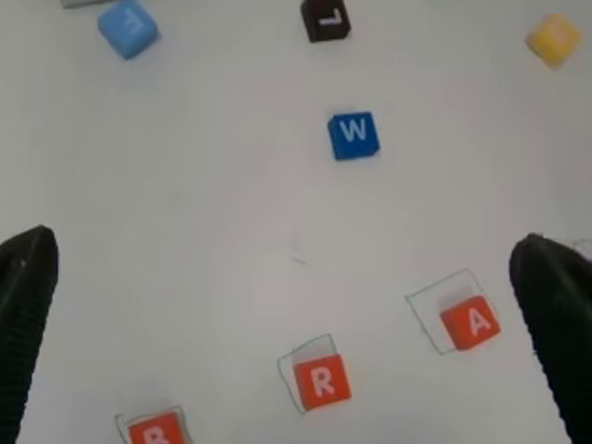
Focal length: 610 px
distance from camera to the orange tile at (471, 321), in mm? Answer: 421 mm
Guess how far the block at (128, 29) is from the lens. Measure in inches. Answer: 16.2 in
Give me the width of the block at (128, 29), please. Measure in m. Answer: 0.032 m
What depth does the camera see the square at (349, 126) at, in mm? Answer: 431 mm
